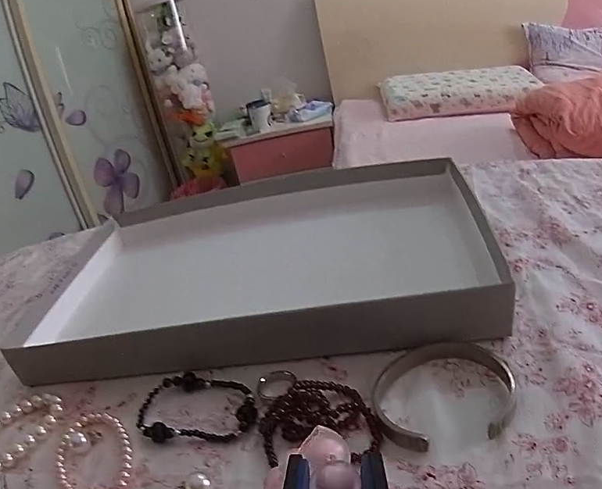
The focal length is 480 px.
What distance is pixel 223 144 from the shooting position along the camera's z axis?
207.4 cm

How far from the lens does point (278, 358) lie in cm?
25.8

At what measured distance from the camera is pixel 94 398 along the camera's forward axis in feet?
0.888

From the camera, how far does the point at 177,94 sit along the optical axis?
7.019 ft

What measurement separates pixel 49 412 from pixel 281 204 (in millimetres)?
263

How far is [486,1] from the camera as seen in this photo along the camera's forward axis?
1921 millimetres

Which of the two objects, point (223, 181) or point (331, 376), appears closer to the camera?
point (331, 376)

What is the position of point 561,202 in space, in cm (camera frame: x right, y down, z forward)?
(21.8, -4.4, 36.8)

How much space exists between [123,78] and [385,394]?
2.243 meters

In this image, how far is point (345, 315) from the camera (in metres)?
0.238

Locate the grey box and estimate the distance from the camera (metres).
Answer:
(259, 340), 0.252 metres

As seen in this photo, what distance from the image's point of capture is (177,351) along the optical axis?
0.863ft

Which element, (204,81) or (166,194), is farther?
(166,194)

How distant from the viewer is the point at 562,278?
27.4 centimetres

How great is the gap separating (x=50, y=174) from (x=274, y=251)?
146.0 cm

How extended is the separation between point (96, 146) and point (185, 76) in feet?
1.790

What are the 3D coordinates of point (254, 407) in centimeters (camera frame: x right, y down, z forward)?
(-2.4, 8.2, 23.4)

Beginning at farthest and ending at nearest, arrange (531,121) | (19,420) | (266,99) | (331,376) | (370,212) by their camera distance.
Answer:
1. (266,99)
2. (531,121)
3. (370,212)
4. (19,420)
5. (331,376)
